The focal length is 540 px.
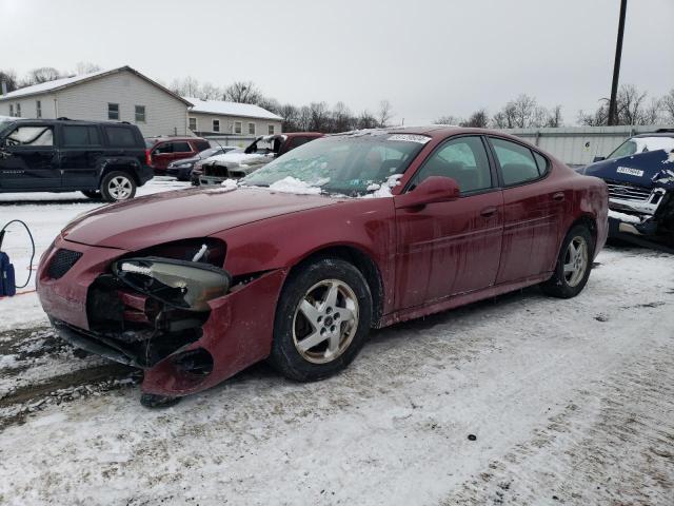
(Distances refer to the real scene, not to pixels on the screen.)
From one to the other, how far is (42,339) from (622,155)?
850 centimetres

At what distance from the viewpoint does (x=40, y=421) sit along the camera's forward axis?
102 inches

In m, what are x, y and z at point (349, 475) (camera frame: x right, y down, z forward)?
(0.05, 0.93, 2.26)

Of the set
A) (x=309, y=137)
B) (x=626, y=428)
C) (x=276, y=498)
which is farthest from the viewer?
(x=309, y=137)

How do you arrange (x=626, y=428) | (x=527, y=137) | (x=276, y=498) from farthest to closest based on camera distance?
(x=527, y=137) > (x=626, y=428) > (x=276, y=498)

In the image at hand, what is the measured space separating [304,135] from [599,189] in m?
8.46

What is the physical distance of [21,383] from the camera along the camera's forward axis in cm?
297

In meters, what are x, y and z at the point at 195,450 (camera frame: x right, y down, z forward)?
(-0.63, 0.87, 2.40)

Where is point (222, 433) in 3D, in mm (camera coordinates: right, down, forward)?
(-535, 846, 2535)

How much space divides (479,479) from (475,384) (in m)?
0.92

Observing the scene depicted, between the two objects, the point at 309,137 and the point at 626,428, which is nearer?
the point at 626,428

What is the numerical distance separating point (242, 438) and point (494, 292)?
2456 millimetres

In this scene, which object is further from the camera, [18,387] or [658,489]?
[18,387]

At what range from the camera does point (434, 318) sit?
14.3 feet

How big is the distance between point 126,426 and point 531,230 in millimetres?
3324

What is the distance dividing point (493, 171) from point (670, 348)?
5.87ft

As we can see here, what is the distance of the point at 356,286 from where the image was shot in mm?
3188

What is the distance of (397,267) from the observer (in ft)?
11.2

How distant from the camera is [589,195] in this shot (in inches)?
200

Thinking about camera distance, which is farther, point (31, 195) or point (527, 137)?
point (527, 137)

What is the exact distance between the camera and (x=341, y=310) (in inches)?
123

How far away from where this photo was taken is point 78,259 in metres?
2.84

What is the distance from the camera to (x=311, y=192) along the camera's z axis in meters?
3.58
